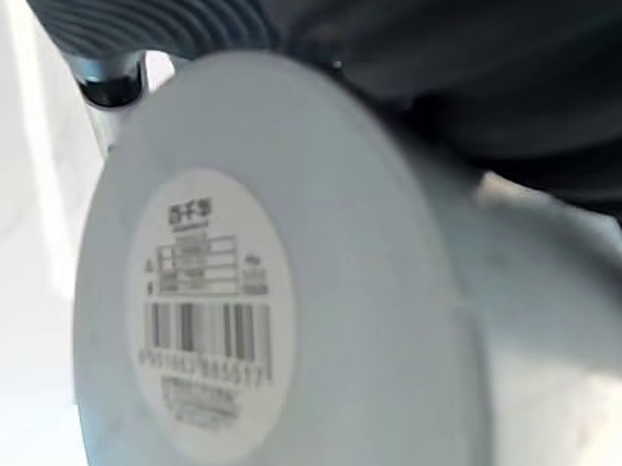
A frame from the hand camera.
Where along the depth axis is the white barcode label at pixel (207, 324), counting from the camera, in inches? 3.1 in
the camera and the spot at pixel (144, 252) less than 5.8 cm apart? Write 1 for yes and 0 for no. 0
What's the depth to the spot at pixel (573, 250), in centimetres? 7.4 cm
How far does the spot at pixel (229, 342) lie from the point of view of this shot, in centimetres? 7.5 cm
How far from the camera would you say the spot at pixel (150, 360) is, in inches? 3.4 in
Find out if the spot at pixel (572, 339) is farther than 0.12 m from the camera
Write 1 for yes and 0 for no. 0
